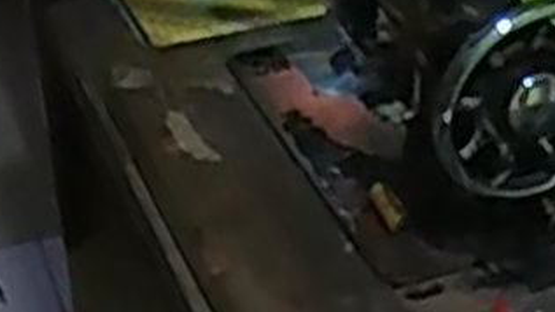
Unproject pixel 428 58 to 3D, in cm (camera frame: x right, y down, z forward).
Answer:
(10.0, -6.5, 85.6)

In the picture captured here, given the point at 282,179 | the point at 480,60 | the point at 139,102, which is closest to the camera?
the point at 480,60

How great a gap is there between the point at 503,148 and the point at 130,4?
0.538 metres

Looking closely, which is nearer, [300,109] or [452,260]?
[452,260]

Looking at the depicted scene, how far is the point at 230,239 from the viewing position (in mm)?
967

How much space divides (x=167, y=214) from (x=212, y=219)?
42 mm

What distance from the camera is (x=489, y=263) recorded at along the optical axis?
2.986ft

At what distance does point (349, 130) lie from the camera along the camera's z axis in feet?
3.485

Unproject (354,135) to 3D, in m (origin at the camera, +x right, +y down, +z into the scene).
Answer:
(0.063, -0.016, 1.054)

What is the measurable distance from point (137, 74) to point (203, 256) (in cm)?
26.3

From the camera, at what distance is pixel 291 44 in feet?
3.918

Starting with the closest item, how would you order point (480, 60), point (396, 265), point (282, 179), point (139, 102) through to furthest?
point (480, 60) → point (396, 265) → point (282, 179) → point (139, 102)

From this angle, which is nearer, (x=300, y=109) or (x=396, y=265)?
(x=396, y=265)

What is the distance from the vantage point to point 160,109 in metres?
1.110

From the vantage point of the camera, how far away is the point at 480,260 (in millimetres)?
911

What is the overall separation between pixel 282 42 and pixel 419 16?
324 millimetres

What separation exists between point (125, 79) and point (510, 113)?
0.435 meters

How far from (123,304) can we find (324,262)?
1131 mm

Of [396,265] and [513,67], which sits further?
[396,265]

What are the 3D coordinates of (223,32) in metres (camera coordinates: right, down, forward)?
(-0.052, -0.118, 1.233)

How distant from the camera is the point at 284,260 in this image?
92.4 cm

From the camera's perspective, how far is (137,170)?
1046mm

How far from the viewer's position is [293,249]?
0.935 metres
